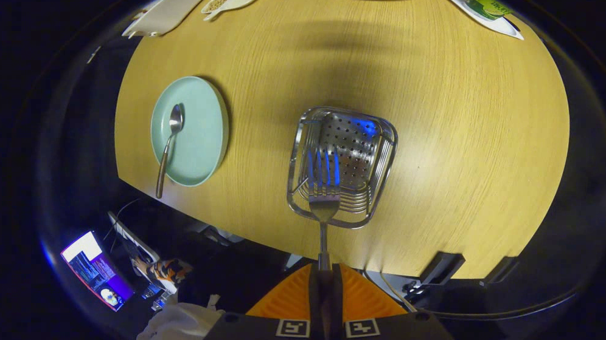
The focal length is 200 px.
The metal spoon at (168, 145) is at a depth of 31.5 cm.
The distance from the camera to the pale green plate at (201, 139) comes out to 29.9 cm.
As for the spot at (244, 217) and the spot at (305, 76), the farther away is the spot at (244, 217).
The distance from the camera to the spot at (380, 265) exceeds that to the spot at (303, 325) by 21.3 cm.
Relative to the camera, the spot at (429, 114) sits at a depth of 19.3 cm.
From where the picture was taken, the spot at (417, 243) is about 23.9 cm away.
